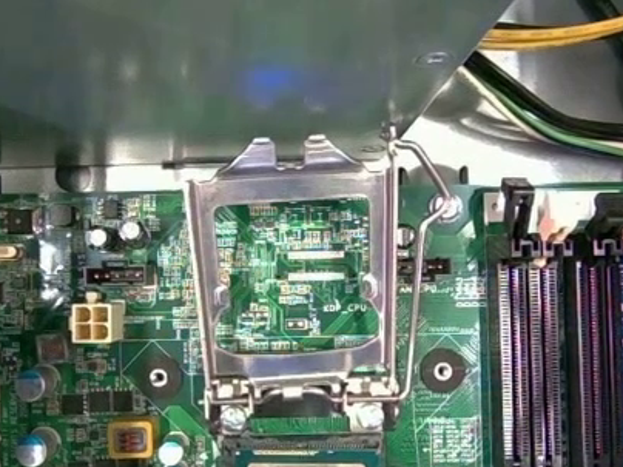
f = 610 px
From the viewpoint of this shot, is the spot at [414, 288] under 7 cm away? No.
